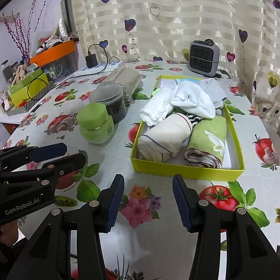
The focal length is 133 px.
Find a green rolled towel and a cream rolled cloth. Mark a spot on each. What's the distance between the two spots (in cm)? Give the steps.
Green rolled towel: pixel (210, 140), depth ≈ 16.4 cm
Cream rolled cloth: pixel (165, 138), depth ≈ 16.1 cm
Difference across the image ≈ 6.3 cm
Depth difference = 16.4 − 16.1 = 0.3 cm
Straight-line distance = √(difference across the image² + depth difference²) = √(6.3² + 0.3²) = 6.3 cm
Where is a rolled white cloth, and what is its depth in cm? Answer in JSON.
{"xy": [155, 109], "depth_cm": 19.6}
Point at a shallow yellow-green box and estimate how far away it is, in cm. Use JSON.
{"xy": [188, 170], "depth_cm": 15.4}
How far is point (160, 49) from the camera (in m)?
0.50
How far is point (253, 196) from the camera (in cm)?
13.7
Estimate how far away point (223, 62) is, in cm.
46.0
